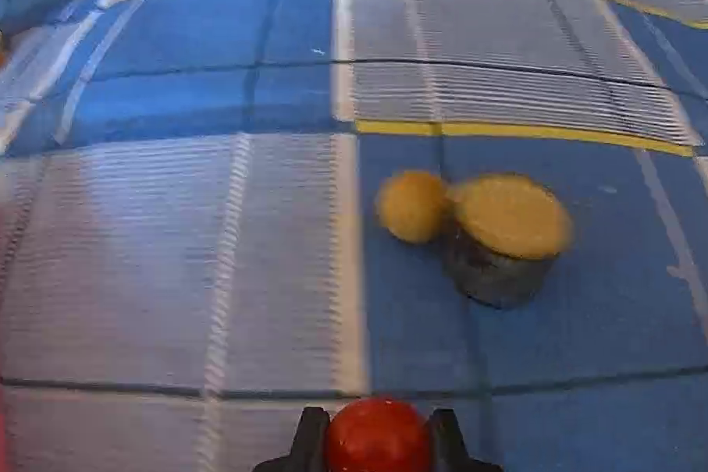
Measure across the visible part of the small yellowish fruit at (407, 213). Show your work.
Actual size ≈ 2.3 cm
Opposite edges: (396, 238), (427, 171)
Size in the image = √((427 - 396)² + (238 - 171)²) = 74 px
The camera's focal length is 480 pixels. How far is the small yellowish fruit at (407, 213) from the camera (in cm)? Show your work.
Distance from the camera = focal length × actual size / size in the image = 480 × 2.3 / 74 = 14.9 cm
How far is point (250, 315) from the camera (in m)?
0.14
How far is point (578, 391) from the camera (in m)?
0.13
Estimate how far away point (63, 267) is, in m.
0.15
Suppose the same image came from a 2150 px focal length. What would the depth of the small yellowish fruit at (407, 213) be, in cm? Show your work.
Distance from the camera = focal length × actual size / size in the image = 2150 × 2.3 / 74 = 66.8 cm
